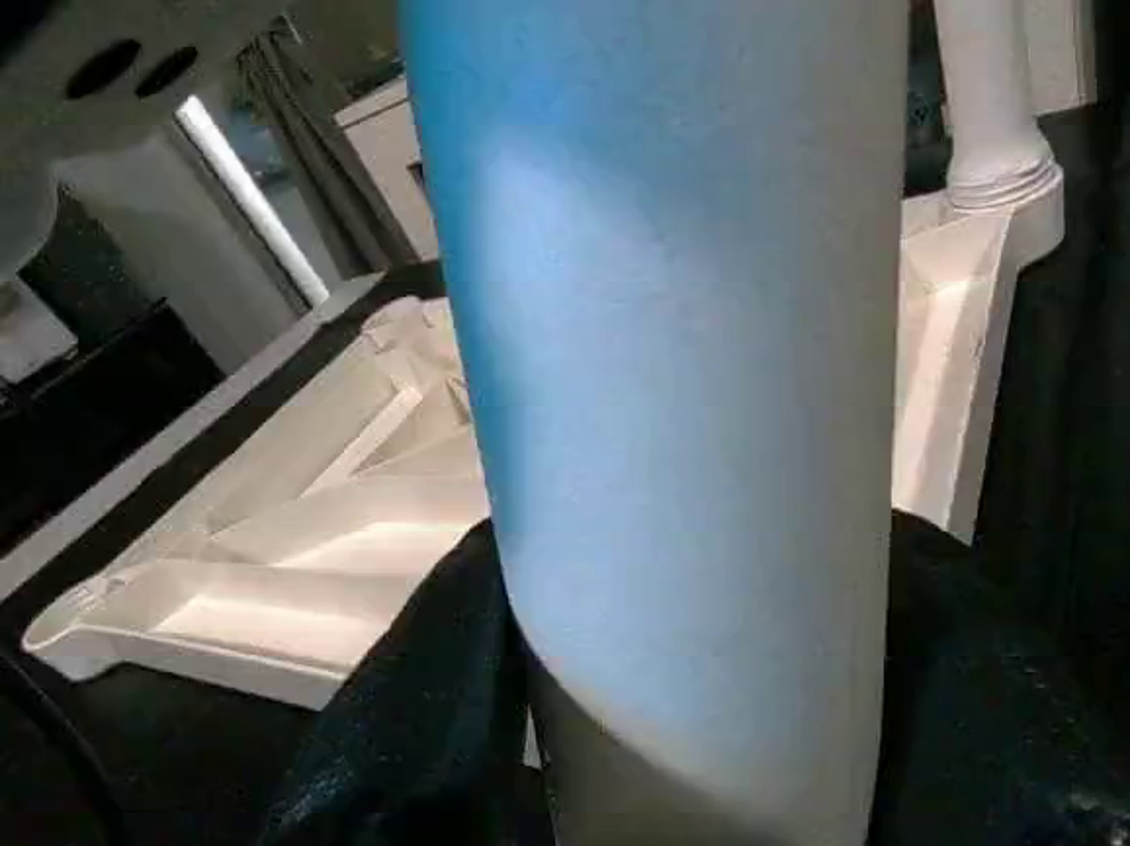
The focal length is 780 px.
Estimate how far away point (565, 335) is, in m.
0.062
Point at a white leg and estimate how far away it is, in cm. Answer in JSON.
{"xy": [667, 176], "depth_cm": 5.4}
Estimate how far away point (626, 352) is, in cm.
6.0
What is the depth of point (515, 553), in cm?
7.7
